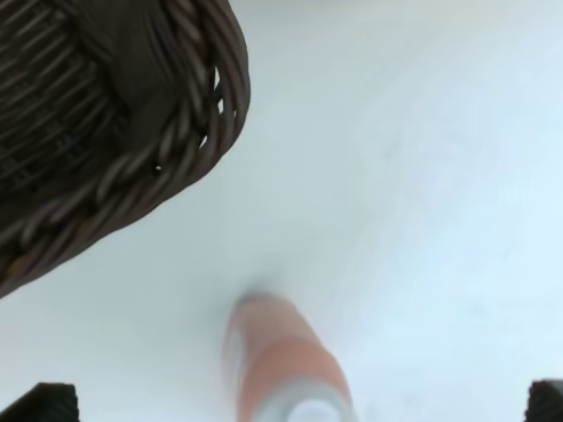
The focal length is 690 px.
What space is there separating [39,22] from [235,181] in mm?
90

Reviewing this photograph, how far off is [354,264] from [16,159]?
0.437 ft

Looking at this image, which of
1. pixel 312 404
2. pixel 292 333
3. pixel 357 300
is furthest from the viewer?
pixel 357 300

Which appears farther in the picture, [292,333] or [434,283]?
[434,283]

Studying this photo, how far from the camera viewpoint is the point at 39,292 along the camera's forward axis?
258 millimetres

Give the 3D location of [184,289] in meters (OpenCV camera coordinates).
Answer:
(-0.037, 0.030, 0.266)

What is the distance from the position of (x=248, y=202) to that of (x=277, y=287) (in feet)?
0.115

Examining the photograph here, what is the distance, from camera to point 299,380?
0.179 meters

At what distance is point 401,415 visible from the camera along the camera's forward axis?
28.0 centimetres

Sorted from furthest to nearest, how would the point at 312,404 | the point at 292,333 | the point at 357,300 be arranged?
the point at 357,300 > the point at 292,333 > the point at 312,404

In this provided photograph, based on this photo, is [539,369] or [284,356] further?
[539,369]

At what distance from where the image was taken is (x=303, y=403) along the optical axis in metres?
0.170

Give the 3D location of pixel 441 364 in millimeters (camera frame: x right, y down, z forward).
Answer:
(65, 63, 282)

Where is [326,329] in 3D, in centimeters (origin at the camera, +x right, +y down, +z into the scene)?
(1.8, 4.8, 27.5)

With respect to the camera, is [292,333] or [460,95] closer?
[292,333]

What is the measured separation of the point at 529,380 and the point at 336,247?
9.9 centimetres

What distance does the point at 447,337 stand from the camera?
0.283 meters

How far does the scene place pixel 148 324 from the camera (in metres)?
0.264

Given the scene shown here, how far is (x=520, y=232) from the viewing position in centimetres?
28.7

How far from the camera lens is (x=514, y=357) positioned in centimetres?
28.7

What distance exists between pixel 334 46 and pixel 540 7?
3.44 inches

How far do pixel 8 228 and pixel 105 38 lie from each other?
0.353ft

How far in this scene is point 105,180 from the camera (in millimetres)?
167
